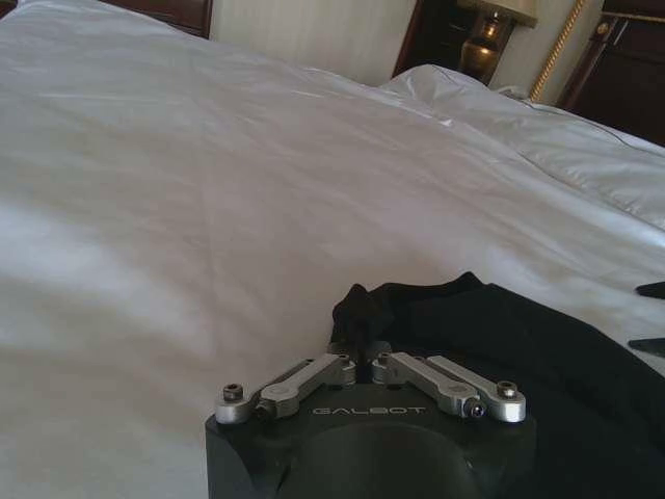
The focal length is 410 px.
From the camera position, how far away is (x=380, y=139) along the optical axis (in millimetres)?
706

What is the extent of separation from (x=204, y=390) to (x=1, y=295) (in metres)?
0.118

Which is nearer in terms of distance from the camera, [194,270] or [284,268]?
[194,270]

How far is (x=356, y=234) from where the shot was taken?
14.88 inches

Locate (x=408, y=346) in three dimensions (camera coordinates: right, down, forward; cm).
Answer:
(4.4, 5.4, 24.4)

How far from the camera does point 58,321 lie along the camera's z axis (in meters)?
0.202

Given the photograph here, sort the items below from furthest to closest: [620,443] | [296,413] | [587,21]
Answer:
[587,21]
[620,443]
[296,413]

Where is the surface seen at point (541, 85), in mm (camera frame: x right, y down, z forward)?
(1088, -895, 2137)

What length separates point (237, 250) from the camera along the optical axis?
0.957ft

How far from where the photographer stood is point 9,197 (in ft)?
0.884

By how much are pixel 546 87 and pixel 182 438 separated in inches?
96.76

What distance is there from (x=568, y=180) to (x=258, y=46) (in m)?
2.749

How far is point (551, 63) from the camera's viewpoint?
208.9cm

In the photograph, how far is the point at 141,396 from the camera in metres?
0.179

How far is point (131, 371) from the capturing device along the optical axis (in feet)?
0.620

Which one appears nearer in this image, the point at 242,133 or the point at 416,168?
the point at 242,133

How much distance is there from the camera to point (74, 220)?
265mm

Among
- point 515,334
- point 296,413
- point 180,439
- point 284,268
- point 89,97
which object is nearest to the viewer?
point 296,413

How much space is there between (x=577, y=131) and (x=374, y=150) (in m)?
0.588

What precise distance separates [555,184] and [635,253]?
8.77 inches

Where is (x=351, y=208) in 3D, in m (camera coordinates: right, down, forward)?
(0.018, -0.049, 0.425)

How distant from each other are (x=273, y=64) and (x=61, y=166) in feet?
2.725

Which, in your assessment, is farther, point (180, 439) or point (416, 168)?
point (416, 168)
